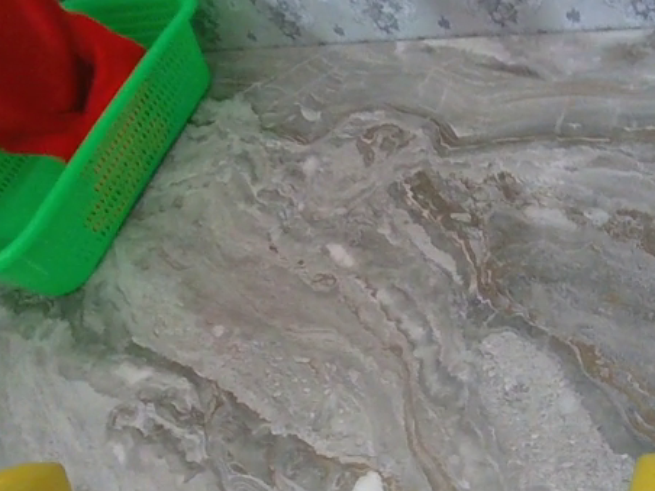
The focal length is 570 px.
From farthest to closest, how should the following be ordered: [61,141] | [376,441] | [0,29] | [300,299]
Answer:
[61,141] > [0,29] > [300,299] > [376,441]

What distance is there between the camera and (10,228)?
0.637 m

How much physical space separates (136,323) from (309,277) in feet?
0.530

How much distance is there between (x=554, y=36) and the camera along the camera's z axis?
49.2 centimetres

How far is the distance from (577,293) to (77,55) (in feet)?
1.664

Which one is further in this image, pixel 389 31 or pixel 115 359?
pixel 389 31

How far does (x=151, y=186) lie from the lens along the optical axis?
0.592 meters

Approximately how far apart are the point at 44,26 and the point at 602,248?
513 millimetres

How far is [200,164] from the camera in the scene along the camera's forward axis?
0.582 m

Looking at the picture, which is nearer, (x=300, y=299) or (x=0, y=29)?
(x=300, y=299)

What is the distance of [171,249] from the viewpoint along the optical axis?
1.722 feet

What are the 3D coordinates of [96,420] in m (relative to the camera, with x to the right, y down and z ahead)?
(-0.183, 0.139, 0.445)

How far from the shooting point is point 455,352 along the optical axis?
363mm

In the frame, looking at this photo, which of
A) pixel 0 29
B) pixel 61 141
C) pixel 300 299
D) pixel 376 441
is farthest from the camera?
pixel 61 141

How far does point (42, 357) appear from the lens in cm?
51.0

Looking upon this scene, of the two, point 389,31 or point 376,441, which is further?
point 389,31

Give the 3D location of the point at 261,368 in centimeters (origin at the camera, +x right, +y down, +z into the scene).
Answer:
(-4.8, 9.1, 41.4)

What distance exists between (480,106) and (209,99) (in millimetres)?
311

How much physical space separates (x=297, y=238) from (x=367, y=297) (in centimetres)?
9.2

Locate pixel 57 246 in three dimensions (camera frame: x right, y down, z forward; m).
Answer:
(-0.232, 0.002, 0.492)

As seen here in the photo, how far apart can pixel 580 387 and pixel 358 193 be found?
9.22 inches

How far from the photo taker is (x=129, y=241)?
0.556 metres

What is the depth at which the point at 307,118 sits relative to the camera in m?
0.559
